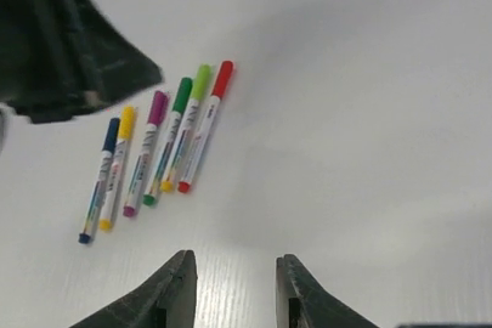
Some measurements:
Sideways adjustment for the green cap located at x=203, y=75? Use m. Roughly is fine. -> 0.05 metres to the left
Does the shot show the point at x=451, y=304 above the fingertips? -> No
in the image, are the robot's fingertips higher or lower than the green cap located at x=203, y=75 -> Lower
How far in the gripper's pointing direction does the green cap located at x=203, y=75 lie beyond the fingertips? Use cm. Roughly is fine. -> Approx. 32 centimetres
